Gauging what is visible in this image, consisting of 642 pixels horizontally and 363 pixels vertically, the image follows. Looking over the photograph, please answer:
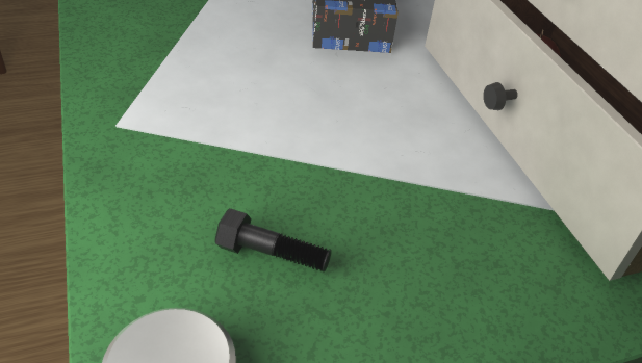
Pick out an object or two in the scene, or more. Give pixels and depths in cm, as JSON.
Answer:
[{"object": "bolt", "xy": [267, 241], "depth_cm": 49.1}, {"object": "box", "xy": [353, 8], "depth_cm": 71.2}]

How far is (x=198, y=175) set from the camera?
0.573 m

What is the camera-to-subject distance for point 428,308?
19.06 inches

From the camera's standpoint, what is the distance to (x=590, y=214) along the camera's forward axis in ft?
1.683

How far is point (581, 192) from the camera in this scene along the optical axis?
1.706 feet

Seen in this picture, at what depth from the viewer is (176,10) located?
79.0 cm

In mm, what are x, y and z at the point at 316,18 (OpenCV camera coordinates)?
(-5, -195, 719)

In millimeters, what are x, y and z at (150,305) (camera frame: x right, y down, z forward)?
(-129, 94, 467)

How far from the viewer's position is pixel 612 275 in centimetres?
50.0

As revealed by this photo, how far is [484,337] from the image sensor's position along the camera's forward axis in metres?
0.468

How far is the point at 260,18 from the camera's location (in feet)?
2.595
